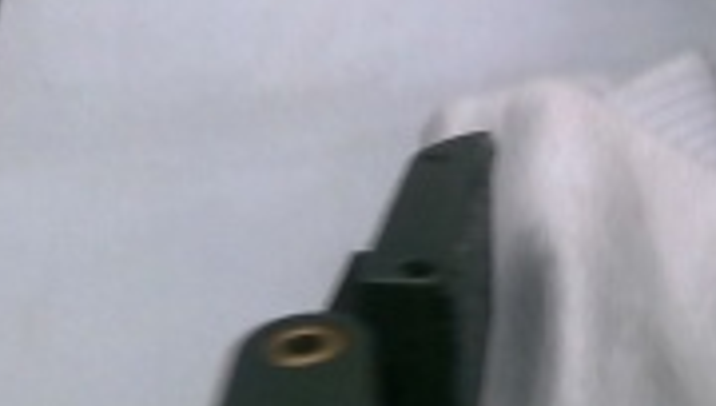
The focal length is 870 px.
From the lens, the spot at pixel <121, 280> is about 187 mm away.
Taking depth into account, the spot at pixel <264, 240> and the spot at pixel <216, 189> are 18 mm apart.
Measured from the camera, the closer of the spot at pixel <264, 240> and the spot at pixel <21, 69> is the spot at pixel <264, 240>.
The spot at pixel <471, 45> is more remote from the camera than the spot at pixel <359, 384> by 149 mm.
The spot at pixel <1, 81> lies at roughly 222 mm from the camera.
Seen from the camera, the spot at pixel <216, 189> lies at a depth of 197 mm.
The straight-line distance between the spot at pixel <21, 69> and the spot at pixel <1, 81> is 5 mm.
